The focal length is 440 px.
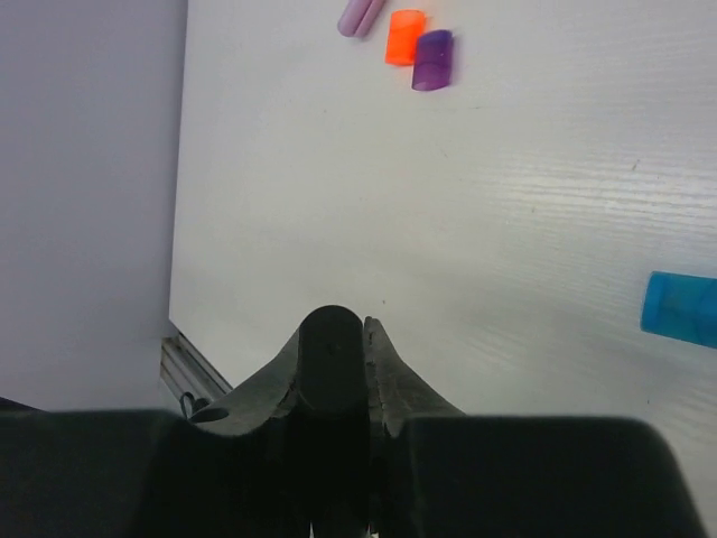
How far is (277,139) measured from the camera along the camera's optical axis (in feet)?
1.449

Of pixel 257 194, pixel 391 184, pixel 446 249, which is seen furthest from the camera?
pixel 257 194

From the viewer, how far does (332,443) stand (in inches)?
3.70

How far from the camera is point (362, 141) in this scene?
34.0 centimetres

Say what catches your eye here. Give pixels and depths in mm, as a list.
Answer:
- orange cap (403, 37): 290 mm
- blue cap (680, 308): 169 mm
- purple cap (433, 59): 269 mm

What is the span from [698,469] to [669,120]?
0.661ft

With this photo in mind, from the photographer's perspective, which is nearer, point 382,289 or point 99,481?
point 99,481

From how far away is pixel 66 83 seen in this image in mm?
598

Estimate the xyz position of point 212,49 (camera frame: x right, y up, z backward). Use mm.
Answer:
(-194, 291, -574)

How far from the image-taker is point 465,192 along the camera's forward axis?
0.266 meters

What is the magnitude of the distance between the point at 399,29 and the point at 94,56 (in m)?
0.529

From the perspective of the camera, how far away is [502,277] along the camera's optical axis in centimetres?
24.7

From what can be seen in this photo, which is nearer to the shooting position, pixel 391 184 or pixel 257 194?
pixel 391 184

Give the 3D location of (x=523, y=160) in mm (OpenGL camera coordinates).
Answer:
(87, 59, -236)

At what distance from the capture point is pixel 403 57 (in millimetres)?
294

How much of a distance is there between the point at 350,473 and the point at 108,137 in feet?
2.301

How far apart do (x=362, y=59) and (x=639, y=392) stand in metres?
0.288

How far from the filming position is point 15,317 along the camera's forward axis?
62.0 centimetres
